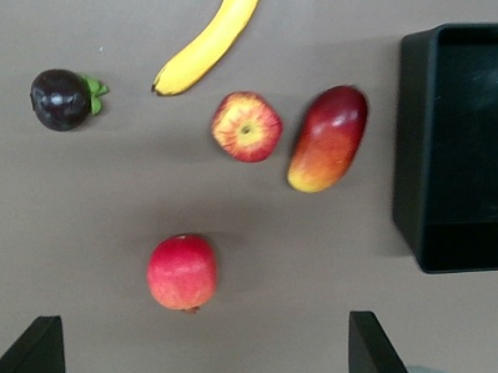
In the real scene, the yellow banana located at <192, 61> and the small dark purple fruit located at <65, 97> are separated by 129mm, point to point.
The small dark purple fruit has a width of 67mm.
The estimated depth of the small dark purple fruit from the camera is 470mm.
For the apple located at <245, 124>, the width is 71mm.
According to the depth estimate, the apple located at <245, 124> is 472mm from the camera.
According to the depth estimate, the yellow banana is 482mm from the camera.
